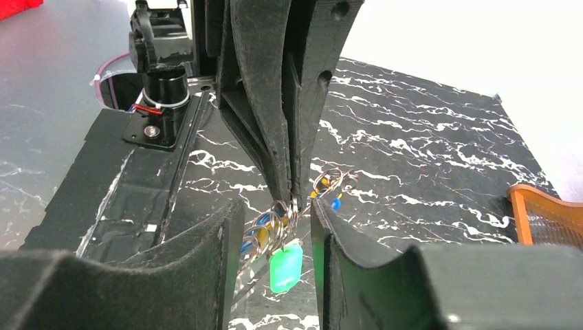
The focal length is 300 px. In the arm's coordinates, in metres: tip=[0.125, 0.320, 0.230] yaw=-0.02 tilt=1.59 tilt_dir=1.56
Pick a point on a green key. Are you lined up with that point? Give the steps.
Green key: at (286, 259)
Where the gripper would land, going straight down: (263, 235)
Offset right in the picture ≈ 0.016 m
Offset up in the picture ≈ -0.008 m
Picture right, in the arm's axes = (cos(yaw), sin(yaw)) = (cos(-0.02), sin(-0.02)) = (1.000, -0.020)
Picture up, in the arm's axes = (-sin(yaw), cos(yaw)) = (0.020, 1.000)
Move = offset right × picture right + offset up × picture up = 0.016 × (1.000, -0.020) + (-0.008) × (0.020, 1.000) = (0.016, -0.008) m
New position = tip + move = (0.125, 0.320) + (0.016, -0.008) = (0.141, 0.312) m
Distance to move = √(0.016² + (-0.008)²) = 0.018 m
Lined up (within 0.02 m)? 0.018 < 0.02, so yes
